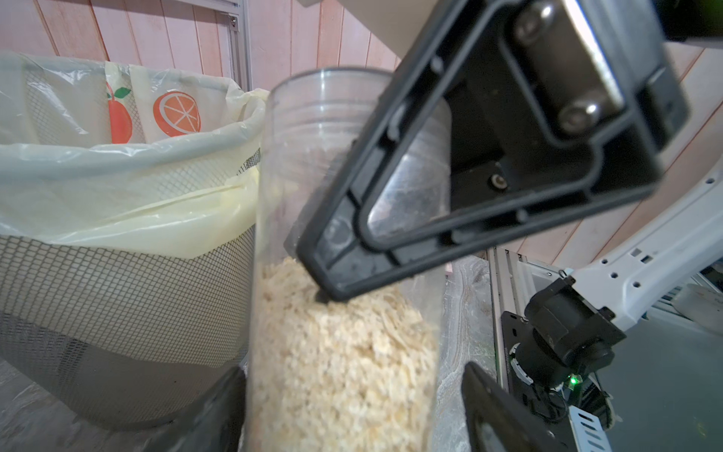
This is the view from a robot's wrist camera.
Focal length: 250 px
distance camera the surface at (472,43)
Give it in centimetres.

5.0 cm from the camera.

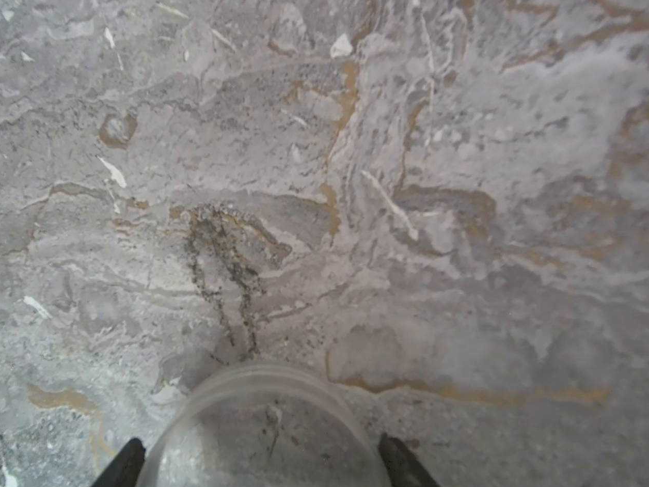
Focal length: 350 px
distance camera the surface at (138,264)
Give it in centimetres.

10.9 cm from the camera.

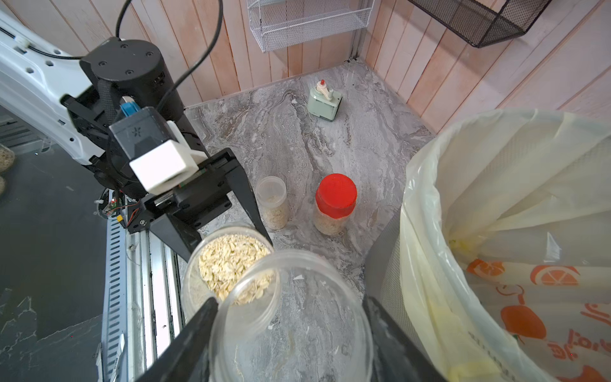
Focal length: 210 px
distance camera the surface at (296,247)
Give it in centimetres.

45.1 cm from the camera.

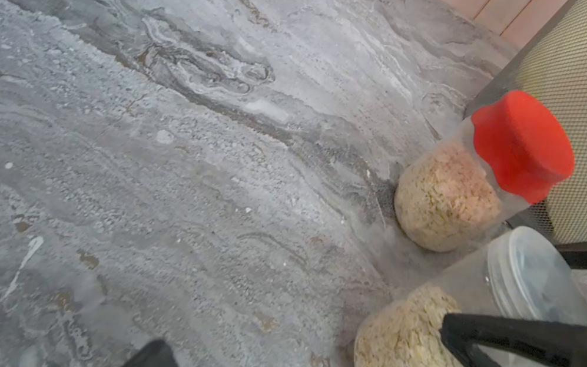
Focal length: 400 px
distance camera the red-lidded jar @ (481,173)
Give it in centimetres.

24.9 cm from the camera.

